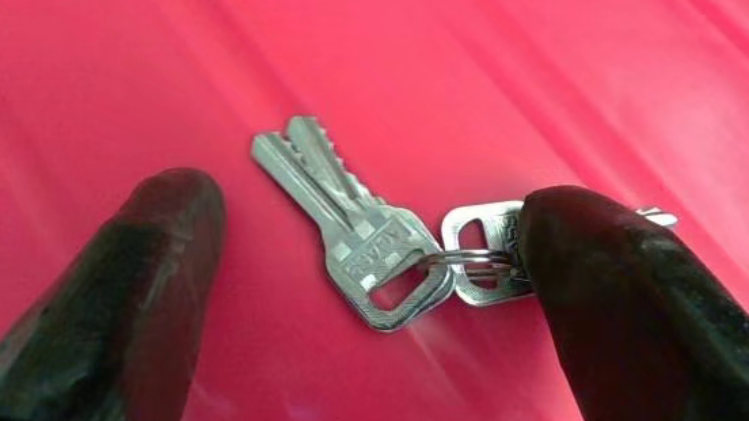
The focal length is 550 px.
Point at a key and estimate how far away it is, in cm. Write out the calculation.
Position in the image: (375, 241)
Opposite edges: (291, 121), (419, 313)
Size in the image = sqrt((419 - 291)^2 + (313 - 121)^2) = 231 px
Real size ≈ 4.6 cm
Distance = focal length * real size / size in the image = 550 * 4.6 / 231 = 11.0 cm
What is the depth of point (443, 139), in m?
0.113
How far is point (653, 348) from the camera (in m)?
0.062
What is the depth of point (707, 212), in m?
0.110
